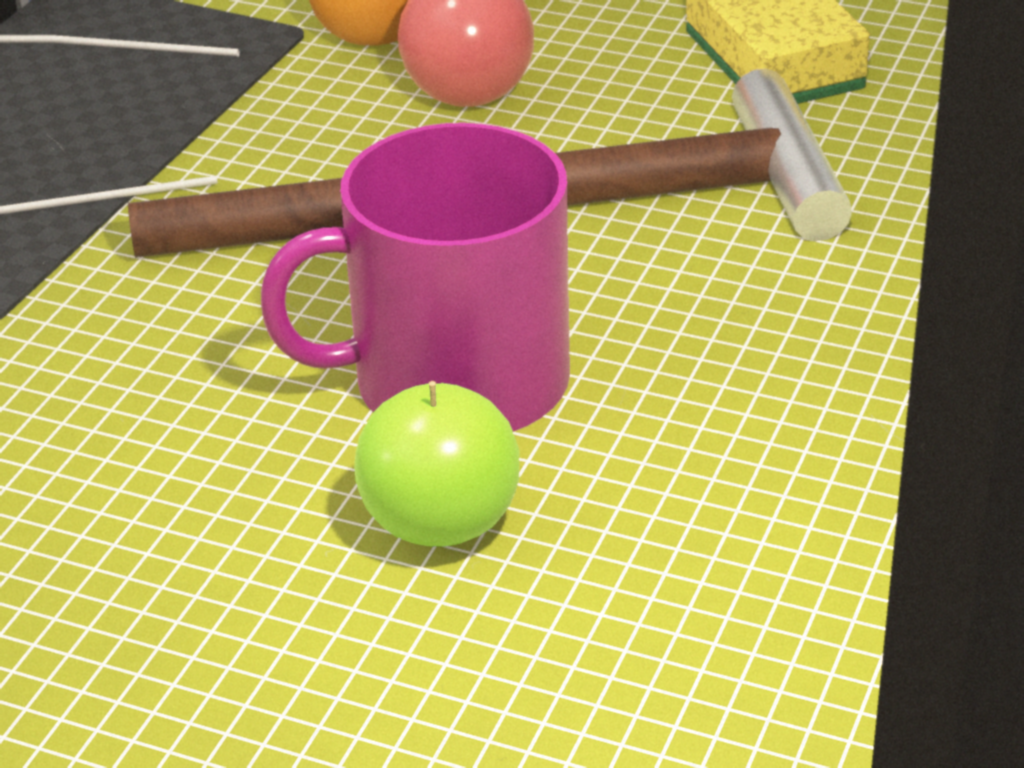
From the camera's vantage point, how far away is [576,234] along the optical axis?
101.9 centimetres

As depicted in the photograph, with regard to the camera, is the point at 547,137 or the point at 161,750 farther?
the point at 547,137

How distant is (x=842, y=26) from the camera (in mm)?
1098

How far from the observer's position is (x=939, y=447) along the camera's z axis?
1.652ft

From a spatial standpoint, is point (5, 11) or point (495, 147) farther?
point (5, 11)

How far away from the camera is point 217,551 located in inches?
33.71

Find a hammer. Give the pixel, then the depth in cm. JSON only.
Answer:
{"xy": [590, 176], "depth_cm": 102.1}

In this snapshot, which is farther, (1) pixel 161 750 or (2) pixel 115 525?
(2) pixel 115 525

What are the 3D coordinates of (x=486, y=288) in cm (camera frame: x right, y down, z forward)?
(-1.0, -3.7, 86.1)

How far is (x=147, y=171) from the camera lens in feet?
3.502

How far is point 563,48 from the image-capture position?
45.44 inches

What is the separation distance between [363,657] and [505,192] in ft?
0.720

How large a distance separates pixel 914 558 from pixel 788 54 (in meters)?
0.593

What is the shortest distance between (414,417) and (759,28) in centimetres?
36.6

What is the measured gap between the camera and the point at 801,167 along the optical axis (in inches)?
39.78

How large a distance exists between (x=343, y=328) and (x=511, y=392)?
0.106m

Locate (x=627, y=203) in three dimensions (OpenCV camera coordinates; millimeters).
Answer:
(53, -83, 1038)

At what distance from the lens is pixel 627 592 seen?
0.832 metres
